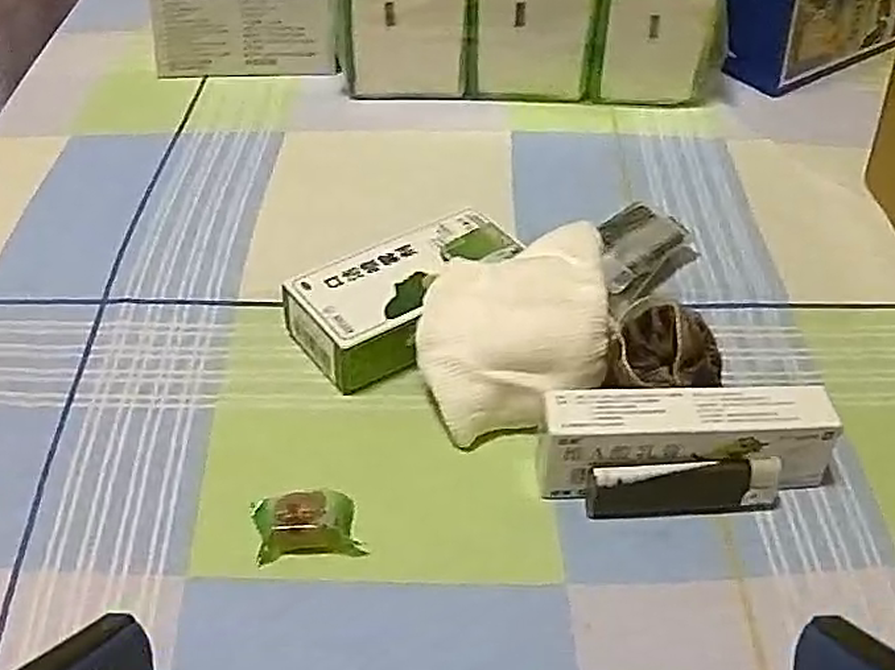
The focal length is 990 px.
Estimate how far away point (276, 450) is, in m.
0.42
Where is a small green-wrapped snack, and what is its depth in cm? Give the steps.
Location: (314, 521)
Opposite edges: (257, 530), (352, 521)
Size in pixels = sqrt((352 - 257)**2 + (530 - 521)**2) = 95 px
Physical size ~ 3.8 cm
Distance = focal length * physical size / size in pixels = 990 * 3.8 / 95 = 39.6 cm
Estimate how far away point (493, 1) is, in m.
0.61
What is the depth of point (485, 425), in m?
0.43
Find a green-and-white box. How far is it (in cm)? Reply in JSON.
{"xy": [593, 425], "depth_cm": 38.9}
